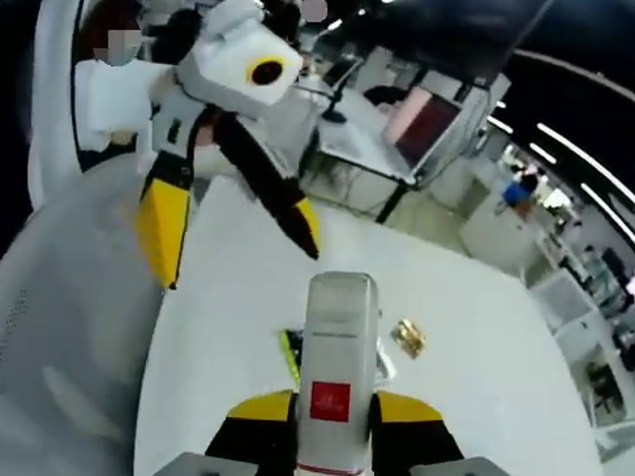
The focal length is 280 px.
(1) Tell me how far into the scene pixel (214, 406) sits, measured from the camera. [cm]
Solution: 24.8 cm.
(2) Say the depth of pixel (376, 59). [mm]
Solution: 3912 mm.
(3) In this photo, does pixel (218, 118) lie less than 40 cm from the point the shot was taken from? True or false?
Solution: True.
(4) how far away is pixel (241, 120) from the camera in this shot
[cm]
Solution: 20.4 cm.
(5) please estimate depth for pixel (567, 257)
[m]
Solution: 1.819 m.
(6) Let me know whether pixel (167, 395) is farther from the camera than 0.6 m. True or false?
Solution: False.
